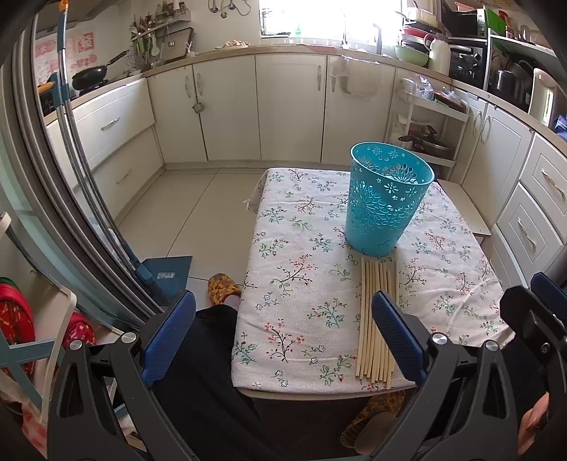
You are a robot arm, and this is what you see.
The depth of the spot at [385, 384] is 0.201m.
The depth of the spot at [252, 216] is 1.080m.
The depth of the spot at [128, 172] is 1.053m.
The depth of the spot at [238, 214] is 1.096m.
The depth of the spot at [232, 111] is 1.113m.
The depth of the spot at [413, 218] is 0.425m.
